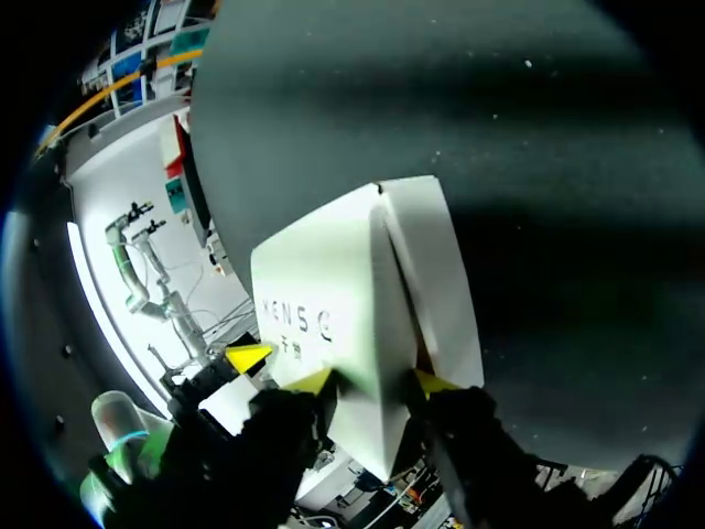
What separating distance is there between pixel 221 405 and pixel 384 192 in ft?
11.970

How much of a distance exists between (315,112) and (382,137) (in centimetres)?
6.1

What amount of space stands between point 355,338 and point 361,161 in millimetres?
99

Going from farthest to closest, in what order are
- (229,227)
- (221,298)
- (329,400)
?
1. (221,298)
2. (229,227)
3. (329,400)

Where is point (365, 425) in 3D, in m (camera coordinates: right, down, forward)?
(-0.002, 0.076, 0.106)

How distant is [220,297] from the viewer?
2.575m

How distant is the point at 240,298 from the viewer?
9.095 feet

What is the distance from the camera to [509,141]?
0.066m

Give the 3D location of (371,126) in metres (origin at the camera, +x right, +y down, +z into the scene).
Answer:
(0.002, -0.085, 0.105)

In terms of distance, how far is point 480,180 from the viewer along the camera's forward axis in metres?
0.084

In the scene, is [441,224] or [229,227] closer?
[441,224]

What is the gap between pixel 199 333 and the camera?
1.440m

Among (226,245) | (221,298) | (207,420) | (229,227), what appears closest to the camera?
(207,420)

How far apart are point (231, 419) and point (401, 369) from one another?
3785 millimetres

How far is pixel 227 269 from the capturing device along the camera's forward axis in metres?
2.372

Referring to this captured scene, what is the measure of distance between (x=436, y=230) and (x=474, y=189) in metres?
0.026

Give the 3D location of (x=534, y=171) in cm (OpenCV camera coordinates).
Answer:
(6.5, -4.4, 6.5)

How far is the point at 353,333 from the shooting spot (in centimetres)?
10.2

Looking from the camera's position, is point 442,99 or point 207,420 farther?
point 207,420

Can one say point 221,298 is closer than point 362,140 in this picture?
No

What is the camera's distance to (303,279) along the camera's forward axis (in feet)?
0.439

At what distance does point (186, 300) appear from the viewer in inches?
88.15

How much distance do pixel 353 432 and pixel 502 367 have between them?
0.332 ft
